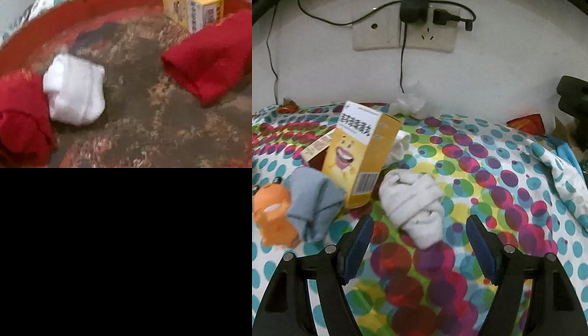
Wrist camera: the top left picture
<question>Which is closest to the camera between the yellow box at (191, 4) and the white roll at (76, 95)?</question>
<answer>Pretty sure it's the white roll.</answer>
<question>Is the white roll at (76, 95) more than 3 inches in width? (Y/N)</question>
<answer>N.</answer>
